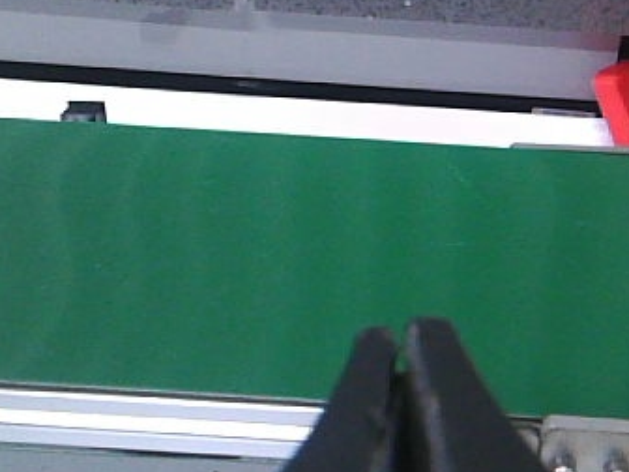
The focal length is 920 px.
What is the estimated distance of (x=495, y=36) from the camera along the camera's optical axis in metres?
0.526

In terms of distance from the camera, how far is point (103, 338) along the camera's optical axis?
282mm

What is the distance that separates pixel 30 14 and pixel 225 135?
0.245 m

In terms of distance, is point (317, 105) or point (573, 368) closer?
point (573, 368)

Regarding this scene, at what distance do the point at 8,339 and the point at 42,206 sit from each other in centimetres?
7.1

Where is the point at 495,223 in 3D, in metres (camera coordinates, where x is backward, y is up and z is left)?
(-0.328, 0.004, -0.065)

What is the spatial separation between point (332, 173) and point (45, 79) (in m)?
0.299

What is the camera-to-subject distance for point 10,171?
14.11 inches

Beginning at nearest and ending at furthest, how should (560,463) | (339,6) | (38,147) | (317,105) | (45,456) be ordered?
1. (560,463)
2. (45,456)
3. (38,147)
4. (339,6)
5. (317,105)

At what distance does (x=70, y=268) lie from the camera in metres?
0.309

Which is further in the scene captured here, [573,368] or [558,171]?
[558,171]

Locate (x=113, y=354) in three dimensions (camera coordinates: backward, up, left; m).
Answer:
(-0.276, -0.033, 0.057)

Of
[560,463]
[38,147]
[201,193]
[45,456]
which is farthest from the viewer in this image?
[38,147]

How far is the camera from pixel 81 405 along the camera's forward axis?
0.265 metres

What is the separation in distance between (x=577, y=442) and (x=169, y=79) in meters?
0.398

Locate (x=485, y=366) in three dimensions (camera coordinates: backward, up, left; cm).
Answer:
(-26.9, -3.8, -5.0)

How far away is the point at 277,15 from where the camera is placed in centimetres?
53.6

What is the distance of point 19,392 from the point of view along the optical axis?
267 mm

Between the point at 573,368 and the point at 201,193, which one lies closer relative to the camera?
the point at 573,368

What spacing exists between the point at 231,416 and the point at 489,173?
0.149 meters

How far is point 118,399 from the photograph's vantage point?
10.38 inches

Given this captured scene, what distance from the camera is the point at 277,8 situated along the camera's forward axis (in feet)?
1.723

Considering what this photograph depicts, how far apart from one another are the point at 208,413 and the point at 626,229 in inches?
6.34
